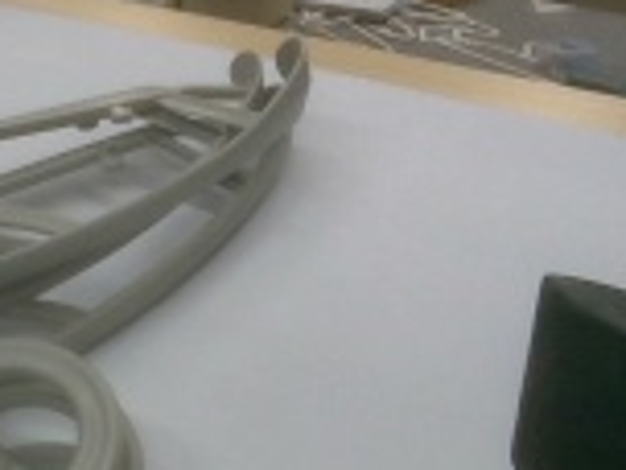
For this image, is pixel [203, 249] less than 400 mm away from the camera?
Yes.

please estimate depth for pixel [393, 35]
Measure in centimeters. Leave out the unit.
225.3

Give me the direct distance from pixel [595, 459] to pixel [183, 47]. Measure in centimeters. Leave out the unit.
44.3

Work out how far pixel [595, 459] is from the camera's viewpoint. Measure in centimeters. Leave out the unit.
9.6

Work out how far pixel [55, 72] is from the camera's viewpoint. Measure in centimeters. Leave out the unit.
46.4

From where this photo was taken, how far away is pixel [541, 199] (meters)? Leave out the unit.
0.392

